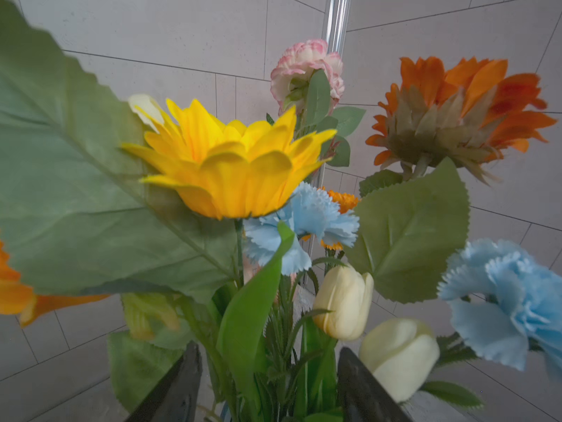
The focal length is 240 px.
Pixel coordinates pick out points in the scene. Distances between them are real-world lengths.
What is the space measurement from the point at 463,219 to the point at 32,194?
6.93 inches

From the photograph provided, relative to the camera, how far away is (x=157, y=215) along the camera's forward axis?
0.272 ft

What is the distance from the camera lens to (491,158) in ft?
0.488

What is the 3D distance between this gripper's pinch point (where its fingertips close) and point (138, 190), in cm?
7.6

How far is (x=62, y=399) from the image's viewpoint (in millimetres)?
347

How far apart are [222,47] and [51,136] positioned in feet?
1.236

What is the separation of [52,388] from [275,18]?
657 mm

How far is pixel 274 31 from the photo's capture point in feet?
1.358

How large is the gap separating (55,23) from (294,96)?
0.874 feet

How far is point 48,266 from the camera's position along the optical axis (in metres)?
0.065

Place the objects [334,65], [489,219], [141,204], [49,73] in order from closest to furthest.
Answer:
[49,73]
[141,204]
[334,65]
[489,219]

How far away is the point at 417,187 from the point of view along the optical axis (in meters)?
0.133

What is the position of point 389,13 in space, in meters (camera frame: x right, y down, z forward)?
(0.182, -0.313, 0.418)

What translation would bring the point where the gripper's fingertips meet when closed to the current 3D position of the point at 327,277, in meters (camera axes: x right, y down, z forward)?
(0.035, -0.010, 0.068)

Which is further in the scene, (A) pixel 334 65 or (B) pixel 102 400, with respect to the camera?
(B) pixel 102 400

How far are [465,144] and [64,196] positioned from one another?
19.2 cm

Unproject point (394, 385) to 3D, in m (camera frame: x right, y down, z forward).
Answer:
(0.058, 0.083, 0.120)

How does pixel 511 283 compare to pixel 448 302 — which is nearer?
pixel 511 283

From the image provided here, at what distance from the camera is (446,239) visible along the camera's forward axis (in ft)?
0.446

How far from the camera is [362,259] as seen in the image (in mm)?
164

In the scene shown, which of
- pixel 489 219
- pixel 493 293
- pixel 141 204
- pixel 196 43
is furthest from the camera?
pixel 489 219

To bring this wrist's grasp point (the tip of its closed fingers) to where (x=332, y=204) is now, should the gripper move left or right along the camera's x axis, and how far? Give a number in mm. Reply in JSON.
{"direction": "right", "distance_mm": 32}

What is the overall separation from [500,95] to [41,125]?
19.0 cm

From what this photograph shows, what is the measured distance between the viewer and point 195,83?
358mm

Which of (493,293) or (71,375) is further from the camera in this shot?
(71,375)

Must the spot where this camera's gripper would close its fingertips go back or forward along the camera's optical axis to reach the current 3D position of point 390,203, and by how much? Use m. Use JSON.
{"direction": "forward", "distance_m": 0.050}

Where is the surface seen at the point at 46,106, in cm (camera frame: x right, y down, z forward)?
(-6.1, -2.5, 5.9)
